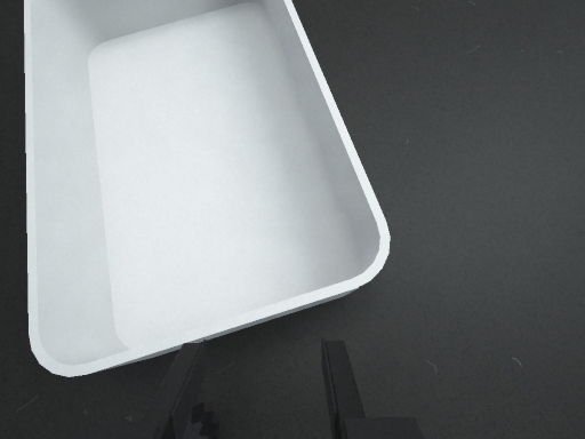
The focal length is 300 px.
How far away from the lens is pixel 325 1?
0.24 m

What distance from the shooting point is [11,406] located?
160mm

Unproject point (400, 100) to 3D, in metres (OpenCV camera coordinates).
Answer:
(0.074, -0.082, 0.205)

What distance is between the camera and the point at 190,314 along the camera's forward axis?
16.6 cm

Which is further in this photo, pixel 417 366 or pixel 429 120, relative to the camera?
pixel 429 120

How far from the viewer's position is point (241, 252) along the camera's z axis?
176mm

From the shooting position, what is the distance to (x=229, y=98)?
21.1 centimetres

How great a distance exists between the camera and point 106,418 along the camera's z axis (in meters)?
0.15

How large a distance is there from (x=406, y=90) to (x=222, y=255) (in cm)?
16.7

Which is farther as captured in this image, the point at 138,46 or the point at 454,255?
the point at 138,46

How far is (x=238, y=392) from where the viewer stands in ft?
0.51

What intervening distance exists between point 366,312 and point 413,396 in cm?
4.5

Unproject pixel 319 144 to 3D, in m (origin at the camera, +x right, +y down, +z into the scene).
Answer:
(0.017, -0.049, 0.194)

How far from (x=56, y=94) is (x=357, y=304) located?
21.5cm

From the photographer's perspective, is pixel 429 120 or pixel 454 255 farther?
pixel 429 120

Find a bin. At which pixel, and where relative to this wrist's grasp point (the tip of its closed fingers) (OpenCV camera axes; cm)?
(182, 177), offset (-6.1, -7.5, 8.6)

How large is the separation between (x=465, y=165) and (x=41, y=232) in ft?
0.76

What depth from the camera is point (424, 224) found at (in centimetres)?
17.7
